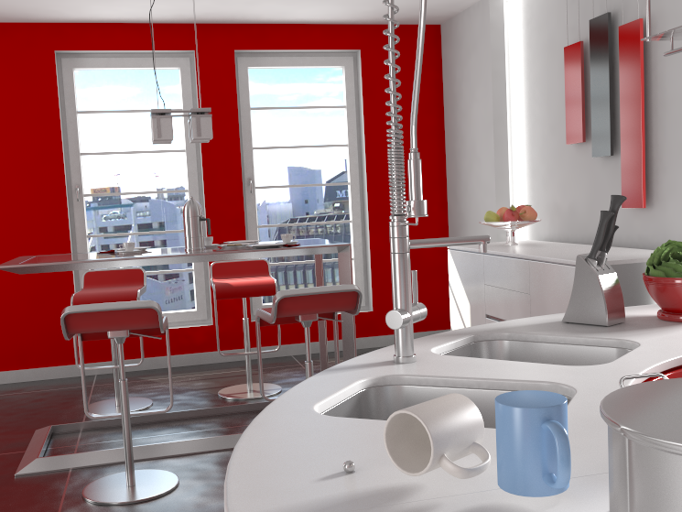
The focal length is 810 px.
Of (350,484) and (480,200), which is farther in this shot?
(480,200)

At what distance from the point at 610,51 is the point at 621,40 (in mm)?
129

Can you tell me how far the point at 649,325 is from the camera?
6.60ft

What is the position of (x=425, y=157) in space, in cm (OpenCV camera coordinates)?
(69, -80, 668)

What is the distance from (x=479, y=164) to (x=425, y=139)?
74 centimetres

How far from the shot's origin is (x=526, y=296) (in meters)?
4.40

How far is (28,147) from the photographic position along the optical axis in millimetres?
5957

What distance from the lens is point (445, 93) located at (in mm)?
6648

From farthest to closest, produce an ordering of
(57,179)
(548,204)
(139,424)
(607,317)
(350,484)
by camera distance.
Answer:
(57,179) → (548,204) → (139,424) → (607,317) → (350,484)

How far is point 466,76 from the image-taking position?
6.21 meters

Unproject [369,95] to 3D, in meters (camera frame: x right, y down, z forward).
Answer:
(0.23, -1.28, 6.54)

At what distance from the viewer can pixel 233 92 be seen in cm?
629

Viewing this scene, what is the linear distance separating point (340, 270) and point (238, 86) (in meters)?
2.70

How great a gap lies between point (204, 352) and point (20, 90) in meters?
2.35

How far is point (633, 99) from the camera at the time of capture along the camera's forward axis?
4.38 metres

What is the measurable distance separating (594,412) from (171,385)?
278 cm

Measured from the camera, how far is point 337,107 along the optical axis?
6.60 metres

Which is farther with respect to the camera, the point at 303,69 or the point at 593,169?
the point at 303,69

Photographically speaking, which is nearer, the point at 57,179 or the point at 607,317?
the point at 607,317

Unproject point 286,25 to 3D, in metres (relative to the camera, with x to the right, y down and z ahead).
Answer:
(-0.42, -1.79, 6.35)

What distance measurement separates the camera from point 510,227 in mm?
5128

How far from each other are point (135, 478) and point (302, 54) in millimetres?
3911

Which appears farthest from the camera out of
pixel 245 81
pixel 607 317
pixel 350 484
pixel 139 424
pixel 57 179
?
pixel 245 81
